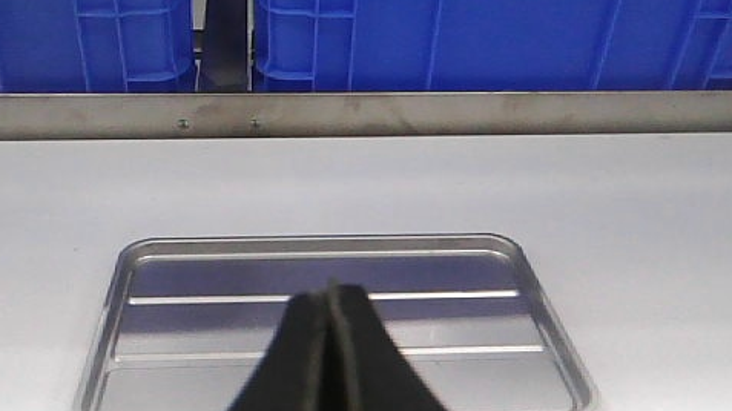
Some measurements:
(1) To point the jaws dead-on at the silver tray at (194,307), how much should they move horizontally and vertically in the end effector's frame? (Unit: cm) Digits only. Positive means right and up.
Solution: (-7.0, -15.6)
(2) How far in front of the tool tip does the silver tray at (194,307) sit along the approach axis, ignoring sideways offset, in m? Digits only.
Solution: 0.252
